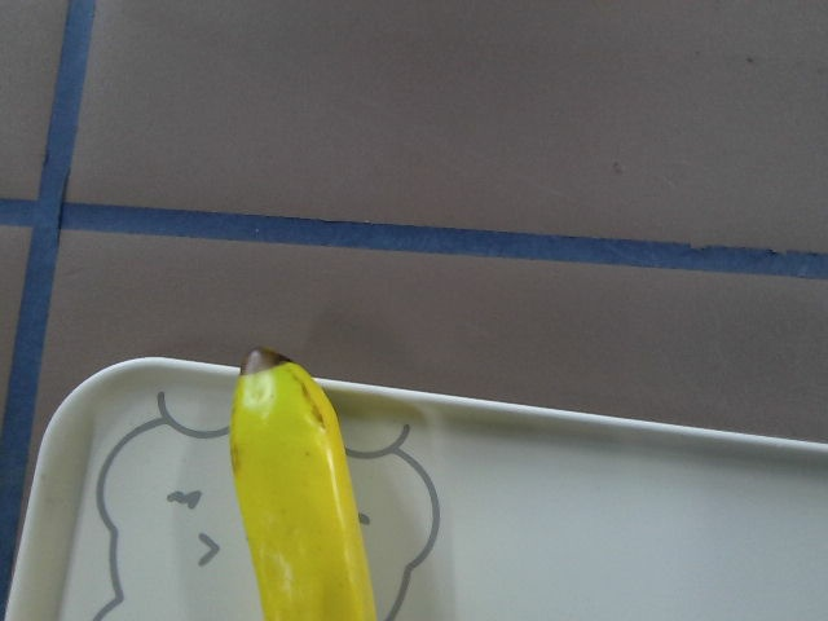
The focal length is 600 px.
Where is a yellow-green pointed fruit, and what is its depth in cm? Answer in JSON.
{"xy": [298, 505], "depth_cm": 16.7}
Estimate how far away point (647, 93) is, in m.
0.231
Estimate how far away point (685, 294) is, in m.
0.219
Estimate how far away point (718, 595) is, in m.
0.202
